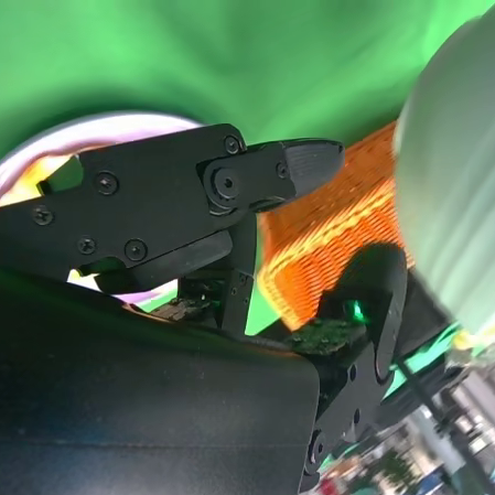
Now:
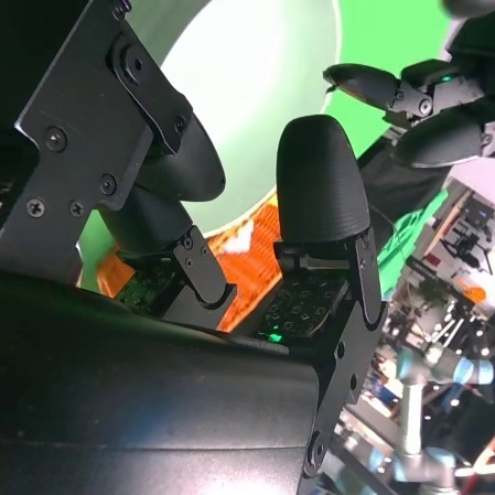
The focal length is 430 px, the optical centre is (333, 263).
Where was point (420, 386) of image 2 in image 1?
out of view
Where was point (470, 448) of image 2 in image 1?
out of view
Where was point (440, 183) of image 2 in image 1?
out of view
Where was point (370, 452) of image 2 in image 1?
out of view
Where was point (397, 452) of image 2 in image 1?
out of view
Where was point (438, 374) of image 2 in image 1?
out of view
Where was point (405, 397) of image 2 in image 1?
out of view
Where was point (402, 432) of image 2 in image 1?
out of view
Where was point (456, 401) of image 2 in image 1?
out of view
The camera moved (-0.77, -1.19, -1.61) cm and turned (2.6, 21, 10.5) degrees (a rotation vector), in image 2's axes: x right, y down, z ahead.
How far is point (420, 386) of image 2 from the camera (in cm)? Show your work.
Match in image 1: out of view, so can't triangulate
Depth ≈ 153.9 cm
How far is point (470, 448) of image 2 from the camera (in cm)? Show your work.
Match in image 1: out of view, so can't triangulate
Depth ≈ 498.6 cm
